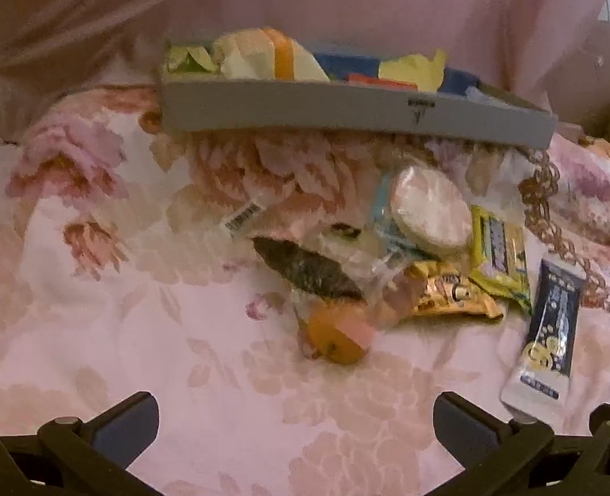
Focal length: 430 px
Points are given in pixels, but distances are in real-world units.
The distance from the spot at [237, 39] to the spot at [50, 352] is 0.273 m.
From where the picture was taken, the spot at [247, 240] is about 0.293 m away.
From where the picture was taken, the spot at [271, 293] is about 0.259 m away.
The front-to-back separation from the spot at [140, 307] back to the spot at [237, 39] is 0.089 m.
